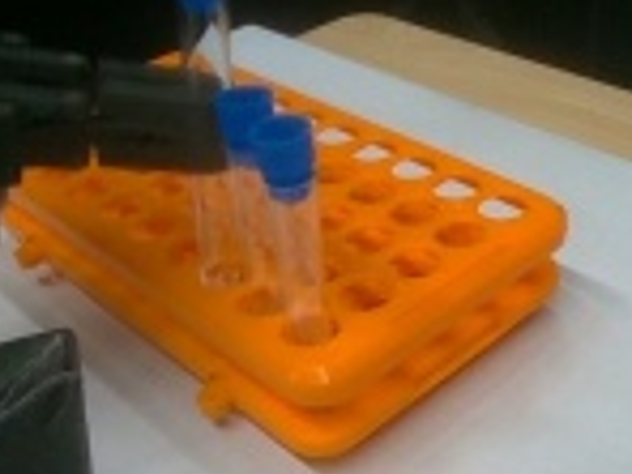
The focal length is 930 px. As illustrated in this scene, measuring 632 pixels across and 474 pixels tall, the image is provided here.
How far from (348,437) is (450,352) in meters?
0.05

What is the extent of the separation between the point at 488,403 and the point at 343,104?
250 mm

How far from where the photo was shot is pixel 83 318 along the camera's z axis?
38.8 centimetres

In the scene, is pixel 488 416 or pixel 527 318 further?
pixel 527 318

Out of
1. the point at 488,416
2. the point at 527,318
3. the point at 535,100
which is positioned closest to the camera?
the point at 488,416

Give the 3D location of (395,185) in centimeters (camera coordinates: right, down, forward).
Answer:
(3.0, -1.9, 34.8)

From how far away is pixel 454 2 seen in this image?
1.63 meters

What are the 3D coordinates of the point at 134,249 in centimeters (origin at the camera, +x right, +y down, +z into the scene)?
(-6.2, 0.5, 33.7)

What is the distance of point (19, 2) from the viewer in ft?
4.18

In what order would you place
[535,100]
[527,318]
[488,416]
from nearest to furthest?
[488,416]
[527,318]
[535,100]

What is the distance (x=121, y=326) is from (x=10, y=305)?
0.179 ft

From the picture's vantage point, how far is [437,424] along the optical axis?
0.31 m

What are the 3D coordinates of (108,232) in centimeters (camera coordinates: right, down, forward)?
(-7.4, -0.1, 35.1)

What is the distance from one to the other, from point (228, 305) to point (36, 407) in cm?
21.9

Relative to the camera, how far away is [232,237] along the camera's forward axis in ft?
0.99

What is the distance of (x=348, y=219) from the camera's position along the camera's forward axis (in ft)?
1.10

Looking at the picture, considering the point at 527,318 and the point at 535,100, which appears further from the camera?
the point at 535,100

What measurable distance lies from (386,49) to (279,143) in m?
0.40

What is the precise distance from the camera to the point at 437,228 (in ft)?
1.05

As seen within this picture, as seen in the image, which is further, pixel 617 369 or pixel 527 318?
pixel 527 318

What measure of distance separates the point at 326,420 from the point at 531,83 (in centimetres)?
33.9

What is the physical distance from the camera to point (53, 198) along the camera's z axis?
376 millimetres

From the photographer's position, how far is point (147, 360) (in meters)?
0.36
